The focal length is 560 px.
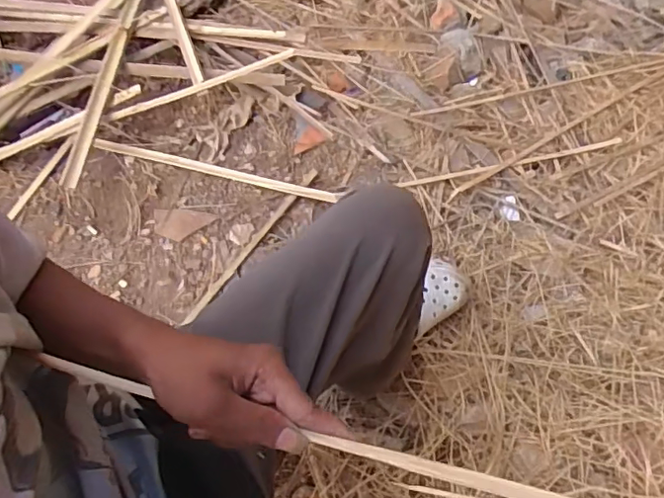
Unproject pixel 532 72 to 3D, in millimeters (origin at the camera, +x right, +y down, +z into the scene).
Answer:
(433, -382, 1205)

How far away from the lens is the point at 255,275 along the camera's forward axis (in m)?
0.587

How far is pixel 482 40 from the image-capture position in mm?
1215

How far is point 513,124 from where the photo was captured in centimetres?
111.9

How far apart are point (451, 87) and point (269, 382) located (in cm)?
95.6

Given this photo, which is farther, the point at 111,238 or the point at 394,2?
the point at 394,2

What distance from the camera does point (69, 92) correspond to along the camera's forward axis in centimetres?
114.0

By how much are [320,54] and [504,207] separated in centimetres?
50.1

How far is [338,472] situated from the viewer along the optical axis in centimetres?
85.2

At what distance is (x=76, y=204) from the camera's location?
1.106m

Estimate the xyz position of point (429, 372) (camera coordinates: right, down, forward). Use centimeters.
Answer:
(16.2, 20.4, 92.4)

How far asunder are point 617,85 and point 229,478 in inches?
42.66

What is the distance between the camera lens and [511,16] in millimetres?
1272

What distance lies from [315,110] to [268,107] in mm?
107

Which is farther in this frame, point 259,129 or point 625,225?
point 259,129

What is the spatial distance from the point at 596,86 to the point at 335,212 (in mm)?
860

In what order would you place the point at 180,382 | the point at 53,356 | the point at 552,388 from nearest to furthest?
the point at 180,382, the point at 53,356, the point at 552,388

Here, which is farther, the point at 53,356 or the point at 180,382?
the point at 53,356

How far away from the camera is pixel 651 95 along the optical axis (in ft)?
3.753

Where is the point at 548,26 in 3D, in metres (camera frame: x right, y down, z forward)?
(0.494, -0.507, 1.267)

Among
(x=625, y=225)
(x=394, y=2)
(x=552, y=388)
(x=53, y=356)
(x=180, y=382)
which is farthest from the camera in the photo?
(x=394, y=2)

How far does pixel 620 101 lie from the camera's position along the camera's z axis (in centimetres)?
114.0

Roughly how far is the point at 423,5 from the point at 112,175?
2.547 feet
